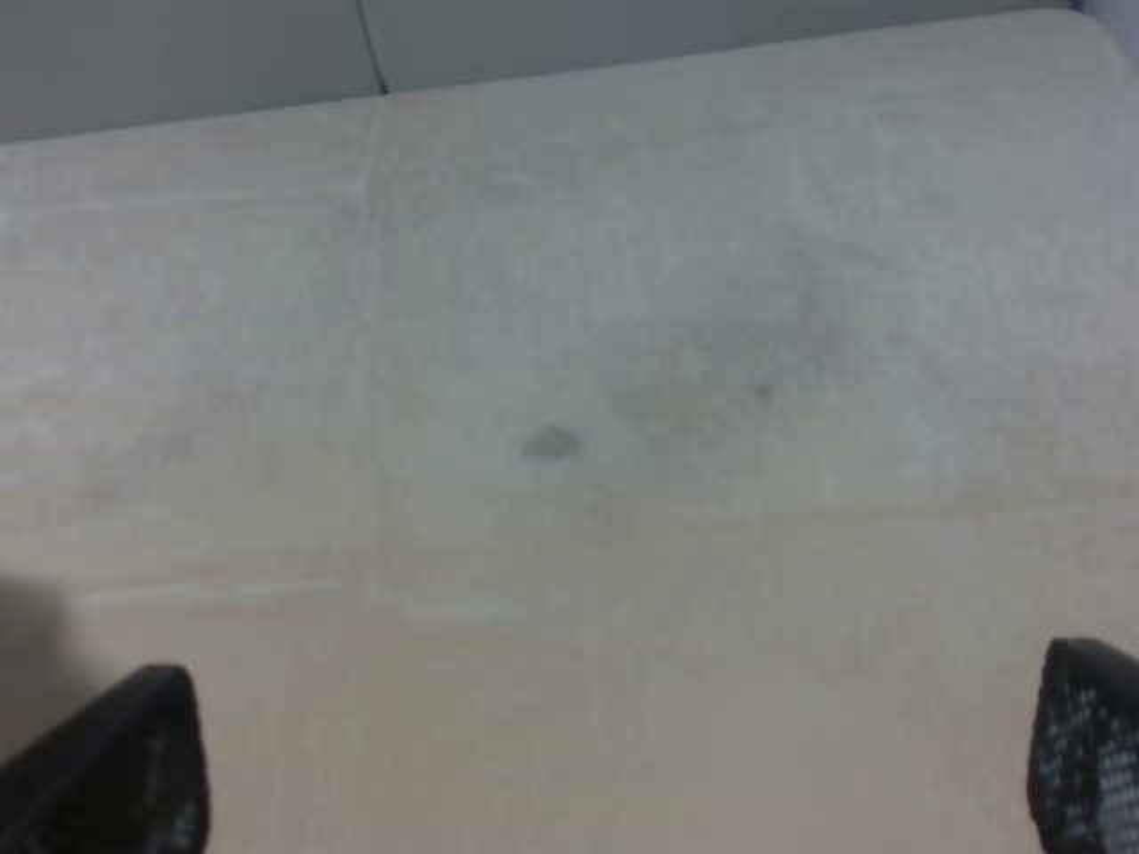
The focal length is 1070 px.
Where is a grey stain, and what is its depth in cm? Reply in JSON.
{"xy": [552, 443], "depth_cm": 46.4}
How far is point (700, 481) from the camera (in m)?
0.441
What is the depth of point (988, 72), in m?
0.610
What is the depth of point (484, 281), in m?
0.539
